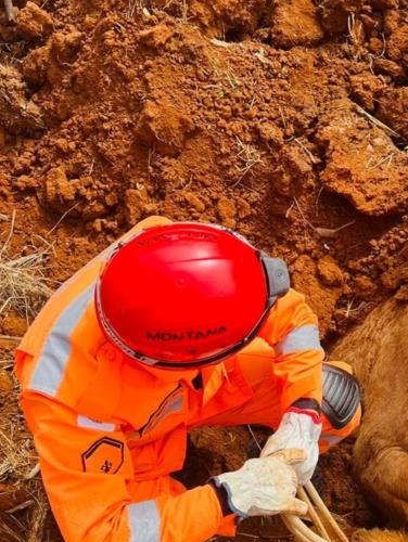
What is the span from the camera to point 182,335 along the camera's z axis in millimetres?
2861

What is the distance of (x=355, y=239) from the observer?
452cm

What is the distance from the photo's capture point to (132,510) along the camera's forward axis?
317 centimetres

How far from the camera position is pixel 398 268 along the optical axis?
172 inches

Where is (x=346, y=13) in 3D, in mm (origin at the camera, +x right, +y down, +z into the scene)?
(851, -1523, 4772)

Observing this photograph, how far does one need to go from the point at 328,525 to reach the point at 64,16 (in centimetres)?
337

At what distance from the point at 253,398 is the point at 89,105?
1984mm

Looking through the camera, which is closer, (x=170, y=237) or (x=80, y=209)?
(x=170, y=237)

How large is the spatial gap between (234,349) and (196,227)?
0.49 m

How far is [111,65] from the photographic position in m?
4.62

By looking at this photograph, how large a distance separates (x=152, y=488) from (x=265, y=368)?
81cm

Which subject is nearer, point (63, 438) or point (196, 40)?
point (63, 438)

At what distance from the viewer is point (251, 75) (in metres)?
4.58

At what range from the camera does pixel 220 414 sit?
13.4ft

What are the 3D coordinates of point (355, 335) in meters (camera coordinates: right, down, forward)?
(0.85, 0.36, 4.37)

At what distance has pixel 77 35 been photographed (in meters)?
4.81

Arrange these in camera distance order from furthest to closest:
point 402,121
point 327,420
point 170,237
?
point 402,121
point 327,420
point 170,237

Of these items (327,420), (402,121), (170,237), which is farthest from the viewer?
(402,121)

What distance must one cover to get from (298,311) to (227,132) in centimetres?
129

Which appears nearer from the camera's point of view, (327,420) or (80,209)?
(327,420)

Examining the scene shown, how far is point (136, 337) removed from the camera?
9.54 feet

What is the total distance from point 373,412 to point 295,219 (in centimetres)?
117

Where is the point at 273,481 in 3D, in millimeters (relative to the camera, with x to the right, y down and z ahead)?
(282, 853, 3145)
